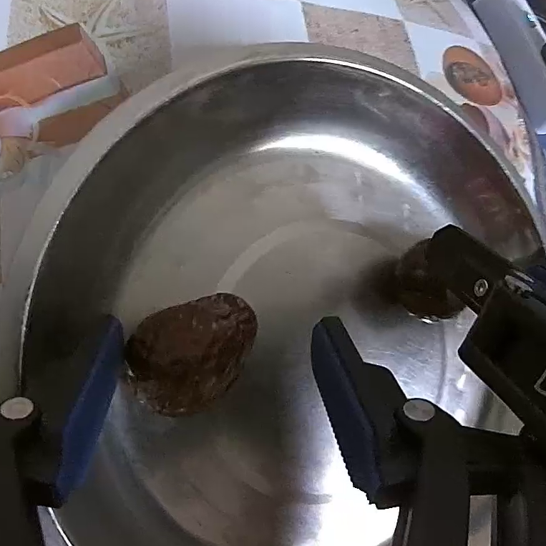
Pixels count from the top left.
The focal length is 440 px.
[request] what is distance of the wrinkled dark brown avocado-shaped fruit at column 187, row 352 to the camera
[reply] 11.6 cm
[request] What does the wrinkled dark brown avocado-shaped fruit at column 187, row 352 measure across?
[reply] 3.9 cm
